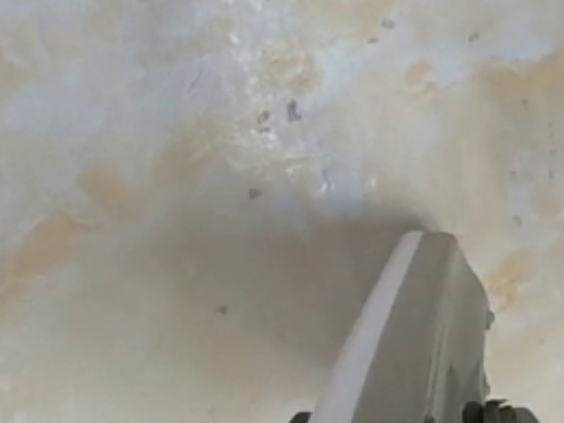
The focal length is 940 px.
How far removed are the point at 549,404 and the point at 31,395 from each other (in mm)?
136

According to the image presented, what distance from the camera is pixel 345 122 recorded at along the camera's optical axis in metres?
0.207

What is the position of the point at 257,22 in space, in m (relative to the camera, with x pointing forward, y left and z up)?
(0.195, 0.004, 0.037)

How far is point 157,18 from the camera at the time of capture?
188mm

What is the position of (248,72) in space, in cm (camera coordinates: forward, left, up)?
(19.7, 0.6, 2.8)

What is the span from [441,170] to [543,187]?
3.1 cm

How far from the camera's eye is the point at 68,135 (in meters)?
0.186

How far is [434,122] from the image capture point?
0.708ft

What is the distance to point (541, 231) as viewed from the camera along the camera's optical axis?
0.770ft

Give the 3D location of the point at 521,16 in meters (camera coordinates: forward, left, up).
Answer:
(0.218, -0.056, 0.045)

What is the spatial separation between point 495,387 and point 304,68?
0.325 ft

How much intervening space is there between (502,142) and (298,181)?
53 mm

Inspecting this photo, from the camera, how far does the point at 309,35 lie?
0.200 m

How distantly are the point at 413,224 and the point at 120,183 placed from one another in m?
0.068

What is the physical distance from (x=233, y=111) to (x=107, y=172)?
0.092ft

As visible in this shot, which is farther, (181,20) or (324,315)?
(324,315)

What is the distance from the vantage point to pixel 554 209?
0.235 meters

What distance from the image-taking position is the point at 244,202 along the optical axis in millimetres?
203

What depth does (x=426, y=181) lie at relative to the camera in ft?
0.716
